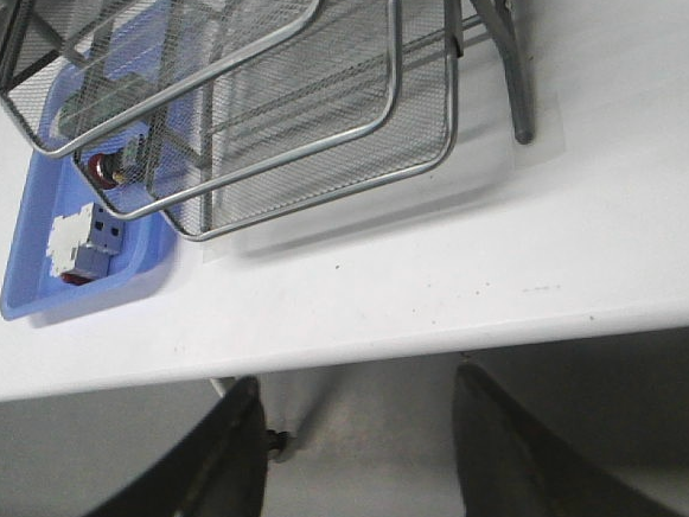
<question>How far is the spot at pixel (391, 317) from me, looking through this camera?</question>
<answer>about 0.37m</answer>
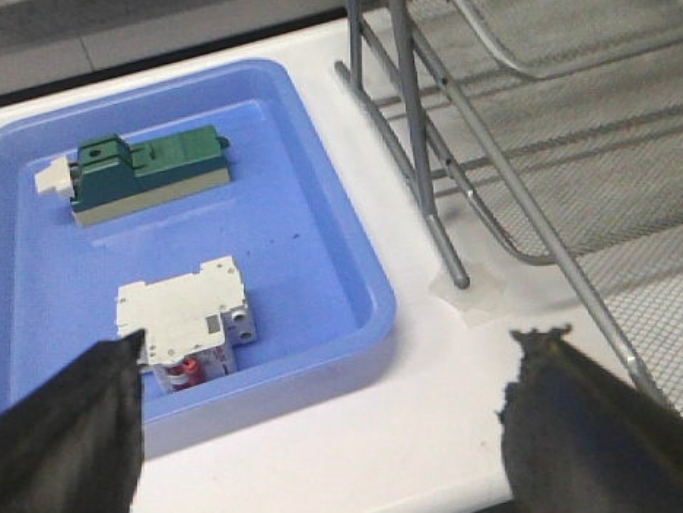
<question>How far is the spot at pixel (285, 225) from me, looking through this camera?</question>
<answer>about 0.51m</answer>
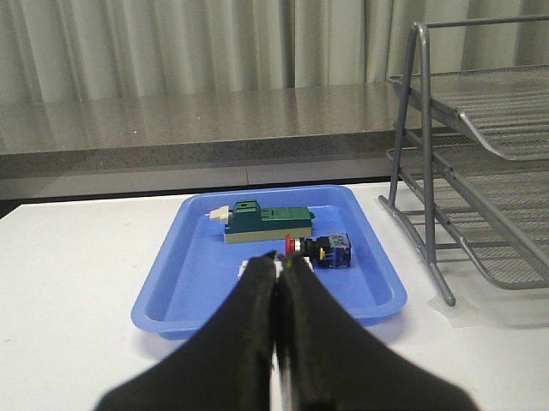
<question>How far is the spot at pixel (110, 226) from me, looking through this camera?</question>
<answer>about 0.66m</answer>
